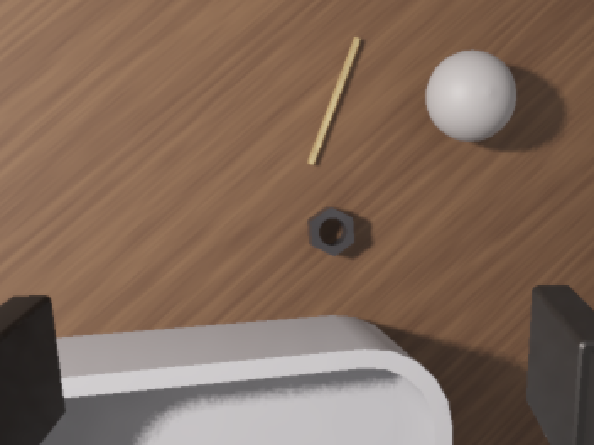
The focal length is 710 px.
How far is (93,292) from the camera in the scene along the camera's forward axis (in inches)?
12.43

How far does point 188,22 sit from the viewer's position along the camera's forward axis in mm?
313

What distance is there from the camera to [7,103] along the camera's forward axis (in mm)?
305

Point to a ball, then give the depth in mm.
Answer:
(471, 95), 293 mm

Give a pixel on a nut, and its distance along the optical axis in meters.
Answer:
(345, 236), 0.320 meters

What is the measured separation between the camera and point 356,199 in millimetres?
329

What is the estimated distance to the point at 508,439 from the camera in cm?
35.0

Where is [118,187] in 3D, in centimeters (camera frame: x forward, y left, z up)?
(31.4, 7.6, 1.5)

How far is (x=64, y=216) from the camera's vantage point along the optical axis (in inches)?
12.27

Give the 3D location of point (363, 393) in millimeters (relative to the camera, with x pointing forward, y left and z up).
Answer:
(334, -32, -81)

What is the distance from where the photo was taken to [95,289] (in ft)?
1.036

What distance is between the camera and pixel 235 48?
1.038ft
